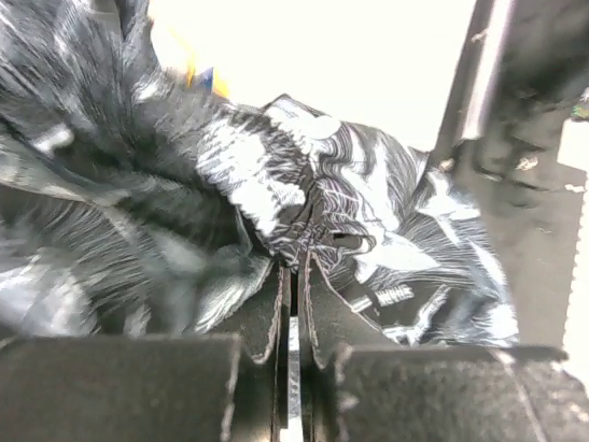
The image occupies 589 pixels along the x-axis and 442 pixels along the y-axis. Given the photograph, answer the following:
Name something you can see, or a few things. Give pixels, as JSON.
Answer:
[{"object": "cloth", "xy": [295, 181]}]

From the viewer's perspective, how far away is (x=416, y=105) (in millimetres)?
360

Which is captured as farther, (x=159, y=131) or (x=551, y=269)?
(x=551, y=269)

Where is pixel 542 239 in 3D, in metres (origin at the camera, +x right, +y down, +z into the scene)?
(0.201, 0.015, 0.337)

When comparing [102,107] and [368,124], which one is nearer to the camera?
[102,107]

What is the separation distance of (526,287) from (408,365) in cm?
34.6

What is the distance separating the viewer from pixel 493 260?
320mm

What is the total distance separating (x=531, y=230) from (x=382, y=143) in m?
0.143

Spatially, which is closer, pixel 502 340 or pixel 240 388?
pixel 240 388

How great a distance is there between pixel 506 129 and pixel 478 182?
5.5 cm

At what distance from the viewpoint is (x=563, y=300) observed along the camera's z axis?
1.079ft

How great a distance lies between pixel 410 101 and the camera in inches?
14.19

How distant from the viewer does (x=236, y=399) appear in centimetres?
4.0

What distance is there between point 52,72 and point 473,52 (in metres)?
0.339

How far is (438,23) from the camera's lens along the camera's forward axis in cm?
37.9

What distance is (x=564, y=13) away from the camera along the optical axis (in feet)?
0.859

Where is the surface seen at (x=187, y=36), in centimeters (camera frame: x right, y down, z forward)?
(-9.2, -16.0, 36.0)

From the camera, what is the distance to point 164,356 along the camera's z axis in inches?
1.34
